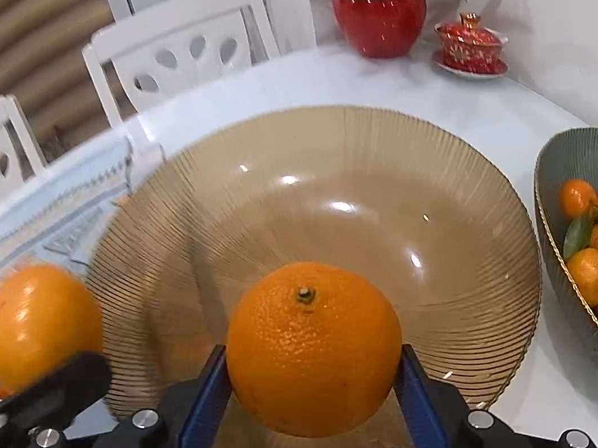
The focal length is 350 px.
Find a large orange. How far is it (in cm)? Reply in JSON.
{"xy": [315, 336], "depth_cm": 8.8}
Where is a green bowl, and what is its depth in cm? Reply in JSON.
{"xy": [588, 156], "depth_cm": 21.5}
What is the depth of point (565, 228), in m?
0.215
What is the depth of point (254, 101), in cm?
45.1
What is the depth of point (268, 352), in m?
0.089
